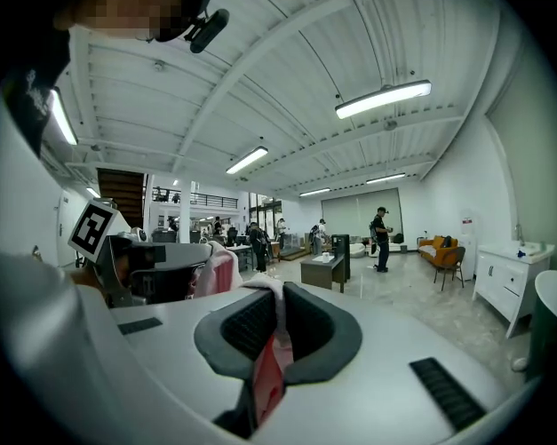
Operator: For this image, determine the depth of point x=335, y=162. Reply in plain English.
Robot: It's about 3.18m away.
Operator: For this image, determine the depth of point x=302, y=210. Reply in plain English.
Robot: It's about 5.26m away.
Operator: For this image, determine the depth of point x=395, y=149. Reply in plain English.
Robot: It's about 2.28m away.
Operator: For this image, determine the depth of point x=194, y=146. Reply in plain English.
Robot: It's about 2.23m away.
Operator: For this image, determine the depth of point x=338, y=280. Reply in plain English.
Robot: It's about 2.31m away.
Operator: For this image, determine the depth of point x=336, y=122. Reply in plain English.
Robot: It's about 1.77m away.
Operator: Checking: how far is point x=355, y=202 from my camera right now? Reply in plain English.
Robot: Somewhere near 4.64m.
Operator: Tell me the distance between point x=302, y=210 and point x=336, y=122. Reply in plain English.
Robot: Roughly 3.67m in a straight line.
